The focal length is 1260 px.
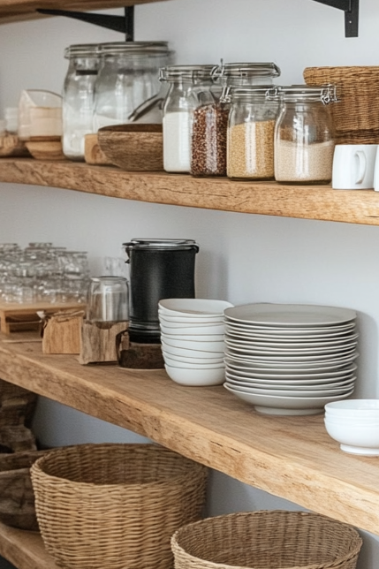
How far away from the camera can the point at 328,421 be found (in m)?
2.18

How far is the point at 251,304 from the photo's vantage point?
8.94ft

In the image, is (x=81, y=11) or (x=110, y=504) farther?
(x=81, y=11)

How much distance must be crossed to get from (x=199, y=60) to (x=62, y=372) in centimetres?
84

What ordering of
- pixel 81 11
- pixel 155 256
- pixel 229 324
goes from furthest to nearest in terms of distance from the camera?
pixel 81 11, pixel 155 256, pixel 229 324

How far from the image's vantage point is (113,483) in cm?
314

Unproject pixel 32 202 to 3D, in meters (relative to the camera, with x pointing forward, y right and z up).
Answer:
(4.13, -0.52, 0.27)

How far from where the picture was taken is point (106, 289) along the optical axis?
3.14 metres

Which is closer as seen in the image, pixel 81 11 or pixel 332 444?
pixel 332 444

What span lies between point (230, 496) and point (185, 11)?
3.97 feet

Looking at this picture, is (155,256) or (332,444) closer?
(332,444)

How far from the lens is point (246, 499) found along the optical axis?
3.01 meters

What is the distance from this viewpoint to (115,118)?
10.1 ft

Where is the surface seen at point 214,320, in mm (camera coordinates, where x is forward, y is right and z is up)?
(2664, 52, -75)

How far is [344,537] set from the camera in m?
2.66

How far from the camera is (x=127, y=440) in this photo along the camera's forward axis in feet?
11.8

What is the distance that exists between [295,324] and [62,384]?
0.74m

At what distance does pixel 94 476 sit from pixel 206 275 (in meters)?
0.60

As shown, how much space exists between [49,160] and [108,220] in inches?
13.8

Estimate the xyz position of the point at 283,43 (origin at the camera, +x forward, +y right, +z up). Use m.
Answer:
(2.75, 0.21, 0.53)

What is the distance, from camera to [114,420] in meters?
2.68

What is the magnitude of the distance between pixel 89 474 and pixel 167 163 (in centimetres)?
95

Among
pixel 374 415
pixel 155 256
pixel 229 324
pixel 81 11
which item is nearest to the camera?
pixel 374 415
